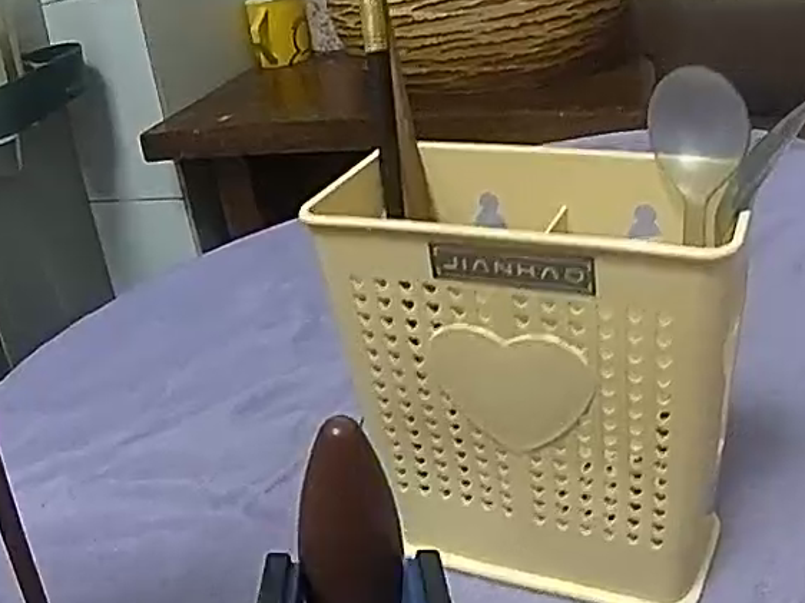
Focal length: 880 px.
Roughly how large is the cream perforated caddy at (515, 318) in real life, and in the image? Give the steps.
Physical span ~ 16.6 cm
Edge pixels: (488, 576), (533, 148)
Span in pixels = sqrt((533 - 488)**2 + (576 - 148)**2) = 430 px
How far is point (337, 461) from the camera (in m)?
0.108
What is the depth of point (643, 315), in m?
0.243
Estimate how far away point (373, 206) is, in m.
0.323
